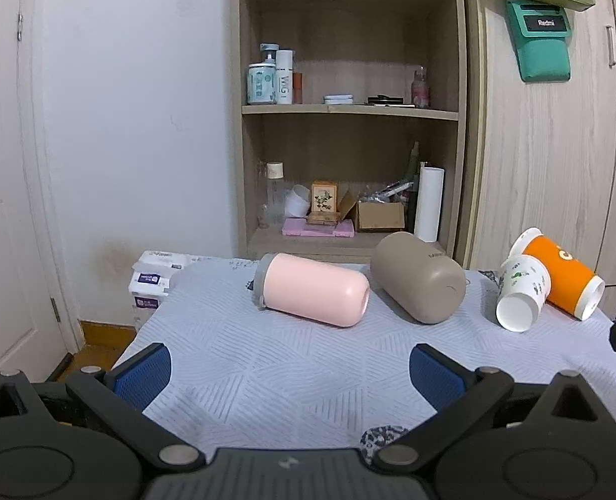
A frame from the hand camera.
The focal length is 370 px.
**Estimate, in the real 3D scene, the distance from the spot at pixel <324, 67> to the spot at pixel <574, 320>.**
about 0.858 m

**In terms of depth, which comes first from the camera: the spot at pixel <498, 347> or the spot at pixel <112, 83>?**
the spot at pixel <498, 347>

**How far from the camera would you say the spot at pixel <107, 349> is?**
about 1.376 m

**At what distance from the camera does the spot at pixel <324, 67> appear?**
about 0.937 m

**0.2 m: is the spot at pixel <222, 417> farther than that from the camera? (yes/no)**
yes

